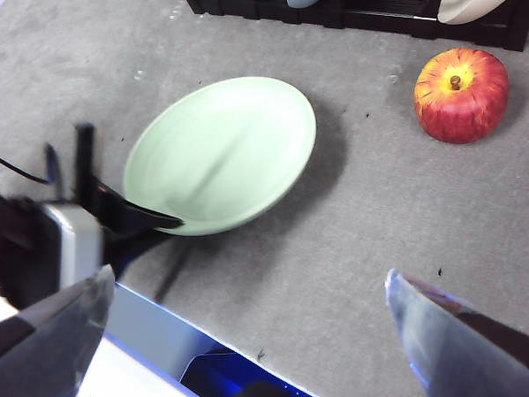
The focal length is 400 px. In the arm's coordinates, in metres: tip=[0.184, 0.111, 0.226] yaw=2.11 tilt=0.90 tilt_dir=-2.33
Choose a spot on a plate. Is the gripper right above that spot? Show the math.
Plate: pixel (224, 152)
Spot straight below the gripper: (339, 358)
Gap right in the picture ~ -0.104 m
Gap up in the picture ~ 0.217 m
Picture right, in the arm's axes = (cos(yaw), sin(yaw)) = (cos(2.11), sin(2.11)) = (-0.513, 0.858)
Picture up, in the arm's axes = (-sin(yaw), cos(yaw)) = (-0.858, -0.513)
Move = gap right * picture right + gap up * picture up = -0.104 * (-0.513, 0.858) + 0.217 * (-0.858, -0.513) = (-0.133, -0.201) m
New position = tip + move = (0.184, 0.111) + (-0.133, -0.201) = (0.051, -0.090) m
Distance to move = sqrt((-0.133)**2 + (-0.201)**2) = 0.241 m
Lined up (within 0.02 m)? 0.241 >= 0.02, so no
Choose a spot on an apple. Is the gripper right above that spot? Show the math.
Apple: pixel (460, 94)
Spot straight below the gripper: (339, 358)
Gap right in the picture ~ 0.118 m
Gap up in the picture ~ 0.178 m
Picture right, in the arm's axes = (cos(yaw), sin(yaw)) = (cos(2.11), sin(2.11)) = (-0.513, 0.858)
Picture up, in the arm's axes = (-sin(yaw), cos(yaw)) = (-0.858, -0.513)
Move = gap right * picture right + gap up * picture up = 0.118 * (-0.513, 0.858) + 0.178 * (-0.858, -0.513) = (-0.213, 0.010) m
New position = tip + move = (0.184, 0.111) + (-0.213, 0.010) = (-0.029, 0.121) m
Distance to move = sqrt((-0.213)**2 + 0.010**2) = 0.213 m
Lined up (within 0.02 m)? 0.213 >= 0.02, so no
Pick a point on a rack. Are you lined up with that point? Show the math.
Rack: pixel (388, 19)
Spot straight below the gripper: (339, 358)
Gap right in the picture ~ 0.084 m
Gap up in the picture ~ 0.324 m
Picture right, in the arm's axes = (cos(yaw), sin(yaw)) = (cos(2.11), sin(2.11)) = (-0.513, 0.858)
Picture up, in the arm's axes = (-sin(yaw), cos(yaw)) = (-0.858, -0.513)
Move = gap right * picture right + gap up * picture up = 0.084 * (-0.513, 0.858) + 0.324 * (-0.858, -0.513) = (-0.321, -0.094) m
New position = tip + move = (0.184, 0.111) + (-0.321, -0.094) = (-0.137, 0.017) m
Distance to move = sqrt((-0.321)**2 + (-0.094)**2) = 0.334 m
Lined up (within 0.02 m)? 0.334 >= 0.02, so no
